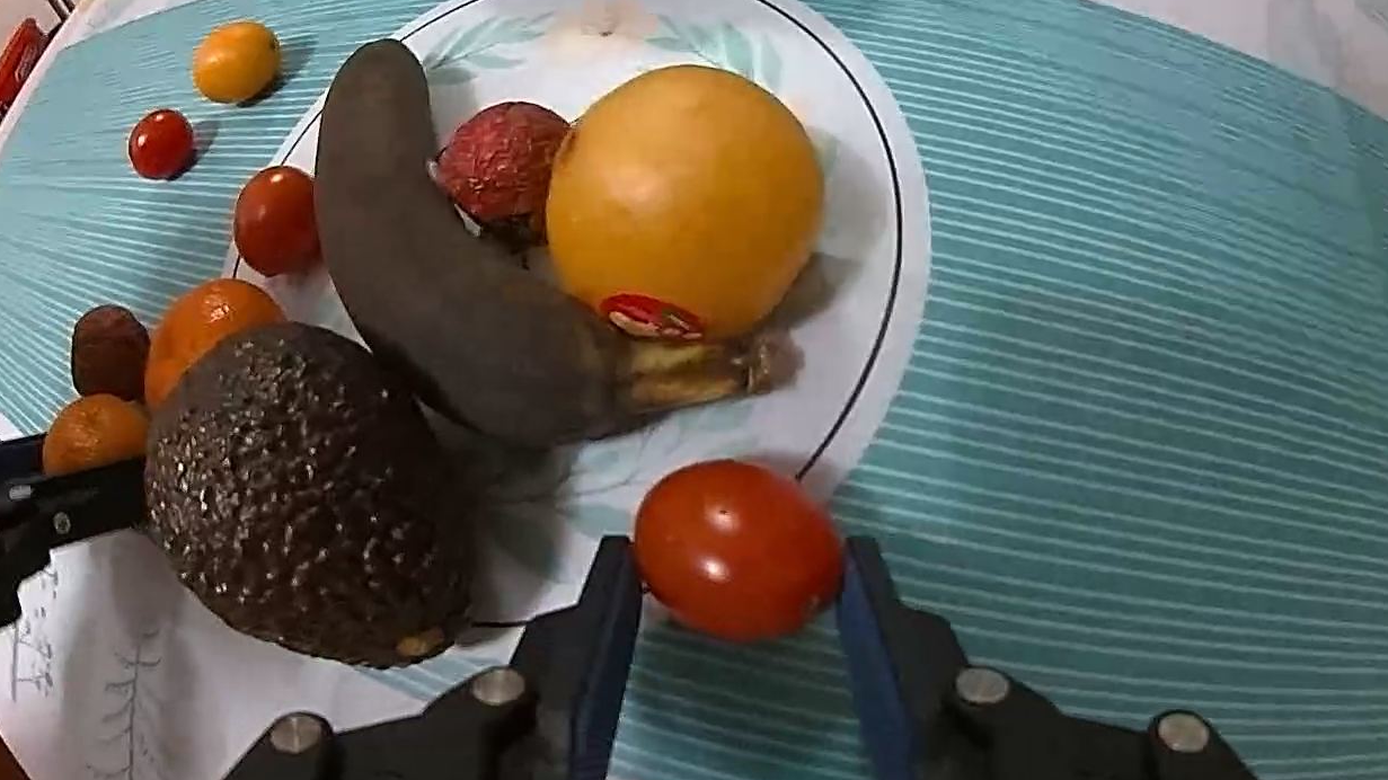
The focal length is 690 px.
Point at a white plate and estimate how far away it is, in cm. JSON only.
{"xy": [880, 141], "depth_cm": 15.9}
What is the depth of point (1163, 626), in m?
0.117
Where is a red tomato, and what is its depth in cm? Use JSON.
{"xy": [736, 550], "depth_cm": 10.4}
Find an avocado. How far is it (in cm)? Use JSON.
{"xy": [306, 489], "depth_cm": 9.1}
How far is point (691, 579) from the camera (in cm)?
10.5
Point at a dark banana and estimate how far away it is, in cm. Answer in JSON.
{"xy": [420, 254], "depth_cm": 12.6}
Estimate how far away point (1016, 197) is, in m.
0.151
